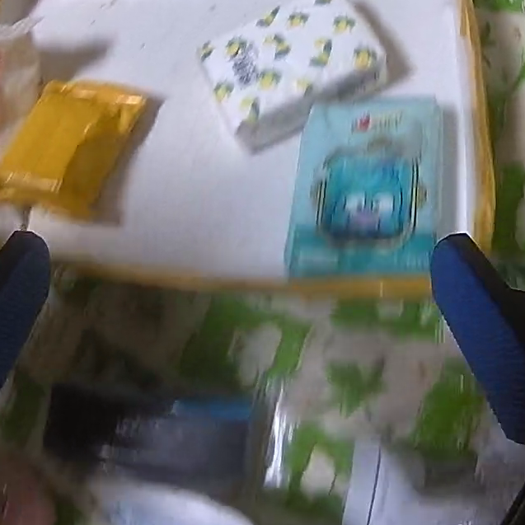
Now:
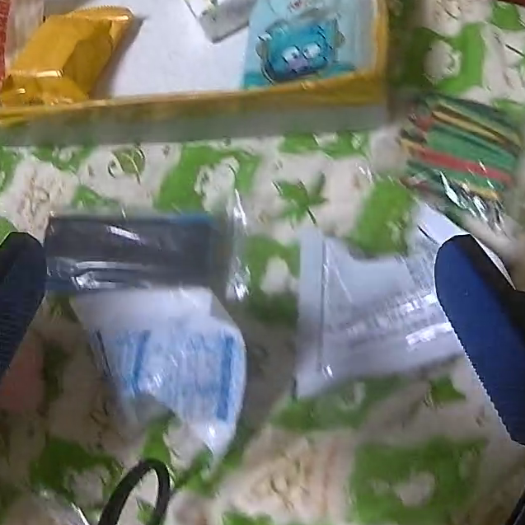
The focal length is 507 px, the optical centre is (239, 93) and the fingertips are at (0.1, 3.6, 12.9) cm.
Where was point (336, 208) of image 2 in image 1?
[395, 400]
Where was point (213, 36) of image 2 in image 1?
[252, 146]
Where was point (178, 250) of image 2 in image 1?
[208, 450]
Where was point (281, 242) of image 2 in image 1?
[328, 433]
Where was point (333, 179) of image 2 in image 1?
[394, 364]
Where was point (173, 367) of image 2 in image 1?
out of view
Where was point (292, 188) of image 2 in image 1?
[345, 372]
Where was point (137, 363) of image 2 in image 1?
out of view
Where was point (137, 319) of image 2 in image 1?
[162, 517]
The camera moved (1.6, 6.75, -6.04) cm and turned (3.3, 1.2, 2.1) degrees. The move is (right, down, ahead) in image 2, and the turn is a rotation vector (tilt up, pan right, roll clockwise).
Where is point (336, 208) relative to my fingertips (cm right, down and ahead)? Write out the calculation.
Same point in image 1: (395, 400)
Lens distortion: too large to triangulate
Depth ≈ 20.4 cm
Right of the camera ≈ 4.0 cm
Down from the camera ≈ 4.8 cm
From the fingertips = (right, down, depth) − fingertips = (4.0, 4.8, 20.4) − (0.1, 3.6, 12.9) = (3.9, 1.2, 7.5) cm
Would the fingertips close on that exact spot? no
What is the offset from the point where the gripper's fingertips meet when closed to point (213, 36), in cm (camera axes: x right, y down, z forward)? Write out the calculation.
Same point in image 1: (252, 146)
Lens distortion: small
With the camera's turn undone = (252, 146) rotated by (-3.3, -1.2, -2.1) degrees = (244, 175)
Parallax in y = 175 − 36 = 139 px
Pixels from centre = 175 − 93 = 82 px
Depth = (focal length × move down − pixels from centre × move ahead) ÷ parallax = (507 × 6.75 − 82 × (-6.04)) ÷ 139 = (3422.25 − (-495.28)) ÷ 139 = 3917.53 ÷ 139 = 28.2 cm
Right of the camera = (x − centre x) × depth ÷ focal length = (213 − 239) × 28.2 ÷ 507 = -1.4 cm
Down from the camera = (y − centre y) × depth ÷ focal length = (36 − 93) × 28.2 ÷ 507 = -3.2 cm
From the fingertips = (right, down, depth) − fingertips = (-1.4, -3.2, 28.2) − (0.1, 3.6, 12.9) = (-1.5, -6.8, 15.3) cm
Would the fingertips close on that exact spot? no
